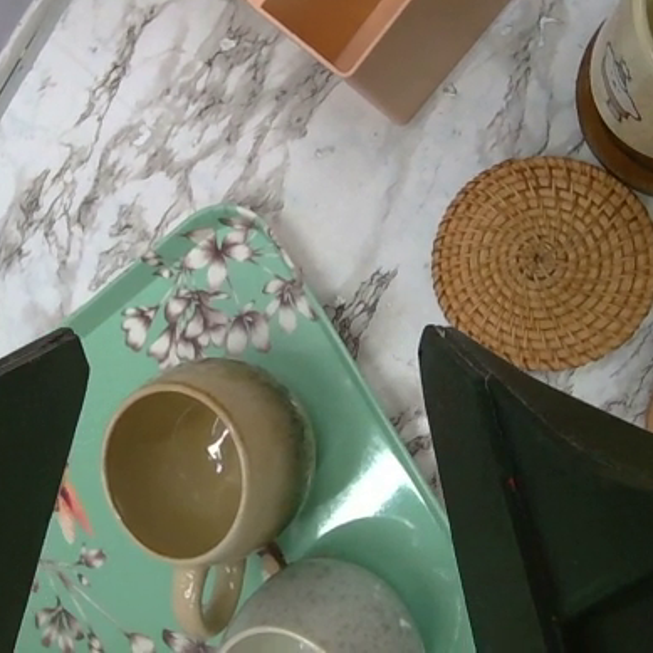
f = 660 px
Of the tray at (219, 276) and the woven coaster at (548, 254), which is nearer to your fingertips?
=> woven coaster
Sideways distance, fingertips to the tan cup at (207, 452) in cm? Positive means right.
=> -3.6
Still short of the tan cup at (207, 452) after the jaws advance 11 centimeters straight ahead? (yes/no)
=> no
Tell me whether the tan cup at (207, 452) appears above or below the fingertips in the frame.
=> below
